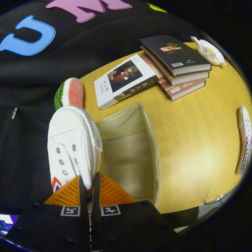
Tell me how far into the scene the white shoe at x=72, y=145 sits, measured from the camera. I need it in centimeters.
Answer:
12.6cm
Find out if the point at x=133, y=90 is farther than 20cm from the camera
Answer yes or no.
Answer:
yes
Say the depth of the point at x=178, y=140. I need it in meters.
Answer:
0.340m
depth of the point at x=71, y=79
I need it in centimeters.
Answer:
51.3cm
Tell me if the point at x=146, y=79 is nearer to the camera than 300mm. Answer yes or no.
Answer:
no
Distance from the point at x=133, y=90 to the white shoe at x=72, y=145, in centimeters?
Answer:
34.5cm
